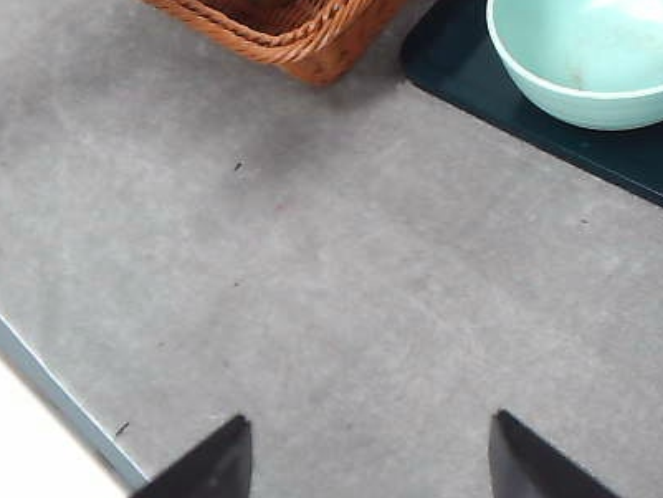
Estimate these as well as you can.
Can you tell how far pixel [577, 364] is from the camera? No need to be exact. Answer: 32cm
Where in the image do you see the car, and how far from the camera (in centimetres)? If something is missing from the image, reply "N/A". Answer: N/A
Is pixel [427, 136] nearer to the point the photo was taken from than pixel [645, 392]? Answer: No
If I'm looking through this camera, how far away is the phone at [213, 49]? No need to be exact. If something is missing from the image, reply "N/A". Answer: N/A
